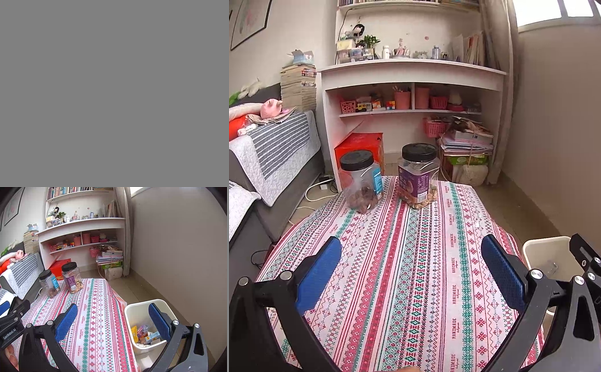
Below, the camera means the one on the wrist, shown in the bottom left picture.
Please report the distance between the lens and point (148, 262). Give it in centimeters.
Somewhere near 81.6 centimeters.
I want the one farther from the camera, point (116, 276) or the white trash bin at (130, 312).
Point (116, 276) is further away.
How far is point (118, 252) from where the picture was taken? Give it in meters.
Estimated at 1.005 meters.
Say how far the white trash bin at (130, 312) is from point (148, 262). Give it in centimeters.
It comes to 59.3 centimeters.
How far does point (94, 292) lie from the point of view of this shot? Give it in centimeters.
Point (94, 292) sits about 47.7 centimeters away.
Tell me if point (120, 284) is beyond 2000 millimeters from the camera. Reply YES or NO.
NO
